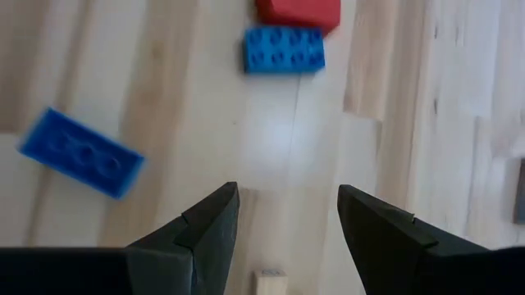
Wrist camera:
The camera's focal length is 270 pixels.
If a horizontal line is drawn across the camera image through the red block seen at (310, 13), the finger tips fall below it.
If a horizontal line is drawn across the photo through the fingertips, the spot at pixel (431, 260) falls below it.
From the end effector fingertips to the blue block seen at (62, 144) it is 15 centimetres.
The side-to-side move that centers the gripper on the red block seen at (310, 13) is 2 centimetres to the right.
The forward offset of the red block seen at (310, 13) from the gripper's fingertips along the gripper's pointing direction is 14 centimetres.
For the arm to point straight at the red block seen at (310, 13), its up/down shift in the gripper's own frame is 8 centimetres up.
